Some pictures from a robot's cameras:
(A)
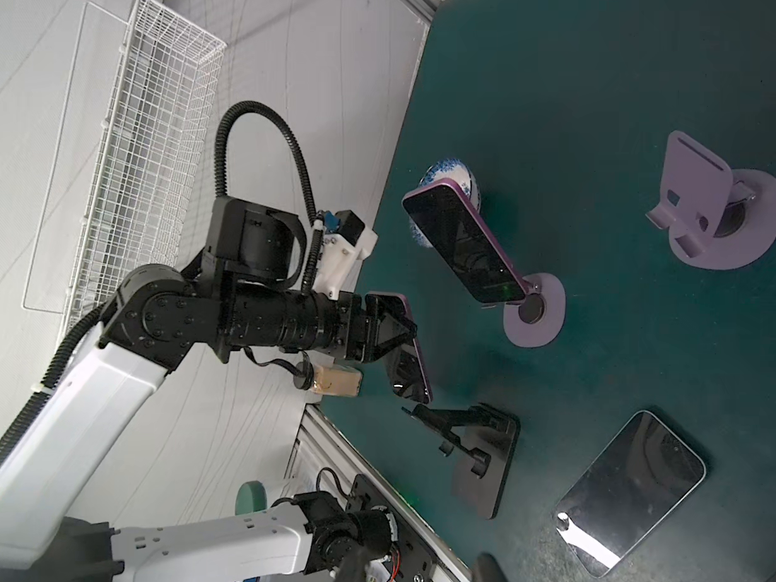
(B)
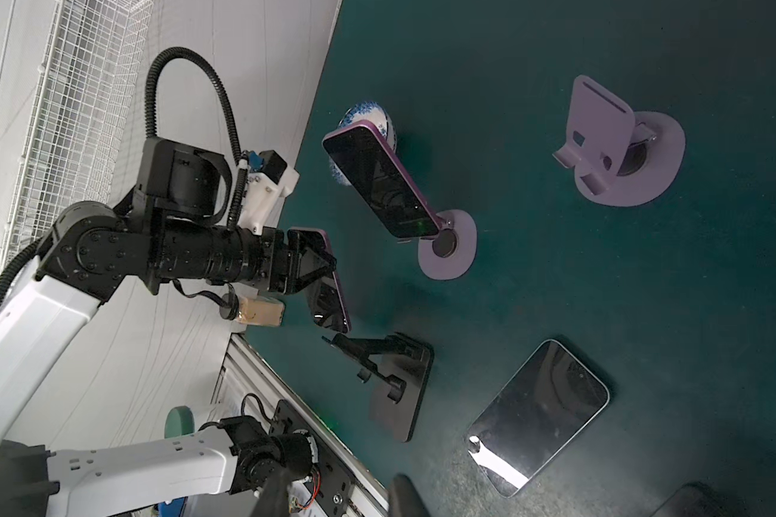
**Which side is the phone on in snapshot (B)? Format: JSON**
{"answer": "right"}

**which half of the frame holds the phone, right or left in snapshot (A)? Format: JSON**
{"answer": "right"}

